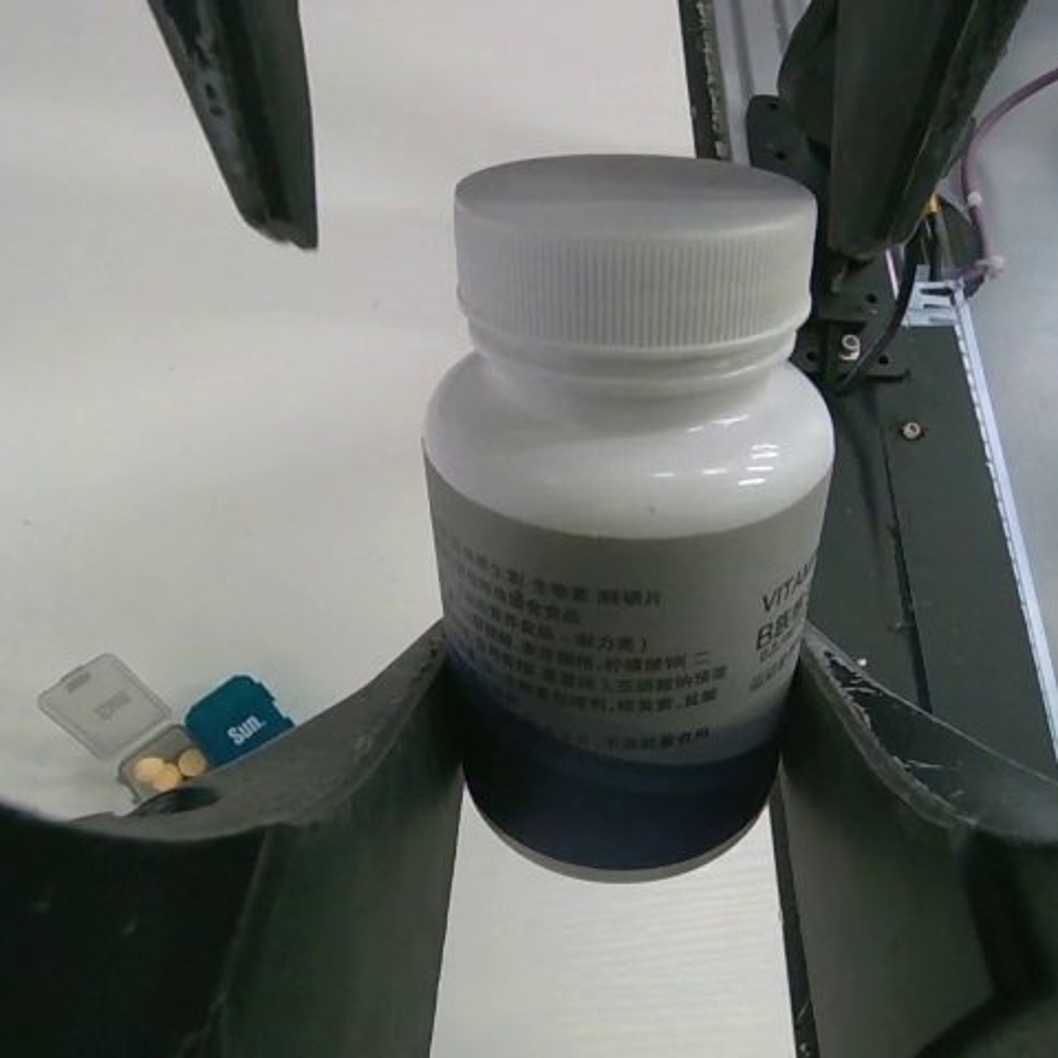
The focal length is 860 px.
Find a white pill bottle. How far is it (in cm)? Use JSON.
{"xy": [629, 441], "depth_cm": 8.9}
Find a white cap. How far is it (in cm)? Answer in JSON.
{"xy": [591, 252], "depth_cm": 7.9}
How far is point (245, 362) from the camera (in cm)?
40.7
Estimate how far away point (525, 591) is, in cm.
9.6
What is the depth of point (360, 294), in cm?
43.2
